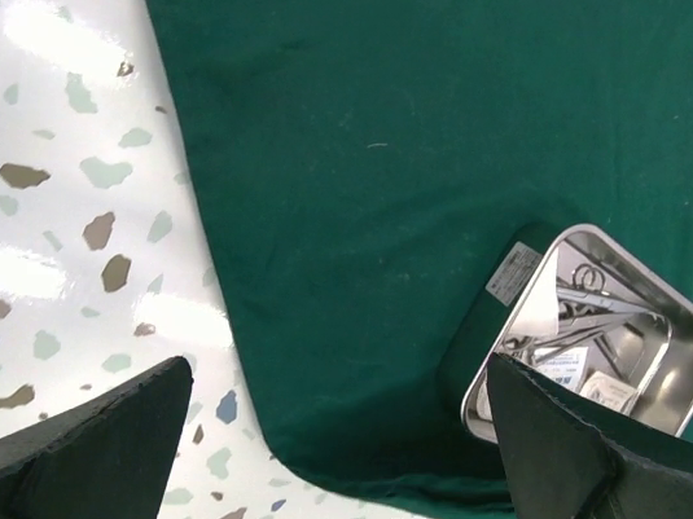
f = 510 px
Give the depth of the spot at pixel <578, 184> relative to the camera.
~358 mm
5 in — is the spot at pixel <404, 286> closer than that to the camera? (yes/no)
no
